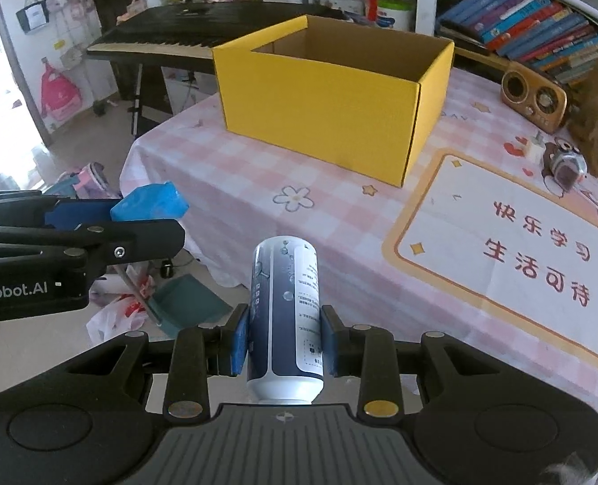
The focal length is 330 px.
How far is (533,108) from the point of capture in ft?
1.406

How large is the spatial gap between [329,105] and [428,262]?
0.174 meters

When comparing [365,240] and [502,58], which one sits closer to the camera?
[365,240]

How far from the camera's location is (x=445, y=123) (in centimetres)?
42.7

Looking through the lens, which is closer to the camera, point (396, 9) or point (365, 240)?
point (365, 240)

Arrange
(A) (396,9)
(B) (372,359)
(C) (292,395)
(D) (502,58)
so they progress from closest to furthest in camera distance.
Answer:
(B) (372,359) < (C) (292,395) < (D) (502,58) < (A) (396,9)

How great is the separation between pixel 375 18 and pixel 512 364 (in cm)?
76.2

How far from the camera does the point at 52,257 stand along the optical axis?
78mm

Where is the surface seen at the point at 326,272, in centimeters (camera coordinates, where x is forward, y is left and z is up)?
(31.0, -2.6, -2.8)

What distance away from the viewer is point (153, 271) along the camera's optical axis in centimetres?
114.6

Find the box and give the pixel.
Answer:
[331,111]

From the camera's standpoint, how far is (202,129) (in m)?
0.423

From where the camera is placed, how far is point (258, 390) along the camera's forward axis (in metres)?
0.104

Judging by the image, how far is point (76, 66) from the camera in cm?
178.4

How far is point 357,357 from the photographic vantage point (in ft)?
0.299

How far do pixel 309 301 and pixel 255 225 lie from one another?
0.221m

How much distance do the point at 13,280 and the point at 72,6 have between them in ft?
8.616

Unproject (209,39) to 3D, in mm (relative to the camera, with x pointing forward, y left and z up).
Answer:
(695, 216, 504)
